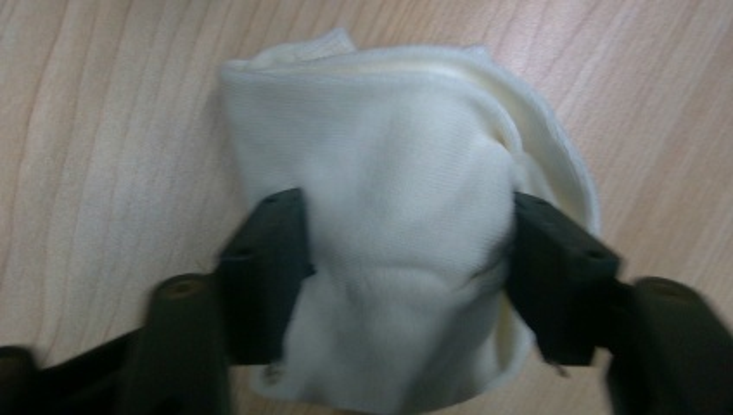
> Checking: how far is point (379,331) from point (484,293)? I need it in centimeters. Digits only.
2.7
> What is the depth value of the desk @ (104,104)? I need it in centimeters. Digits only.
10.2
> What is the distance between the camera and point (438,215)? I need it in centimeters. Digits only.
8.8
